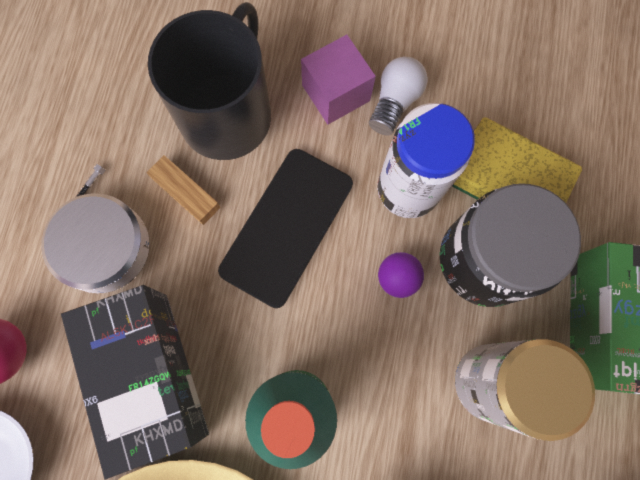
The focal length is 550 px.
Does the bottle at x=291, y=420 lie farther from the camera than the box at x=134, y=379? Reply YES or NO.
NO.

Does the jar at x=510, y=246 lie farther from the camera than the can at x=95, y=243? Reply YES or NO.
NO.

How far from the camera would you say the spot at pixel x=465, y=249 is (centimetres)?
42.7 cm.

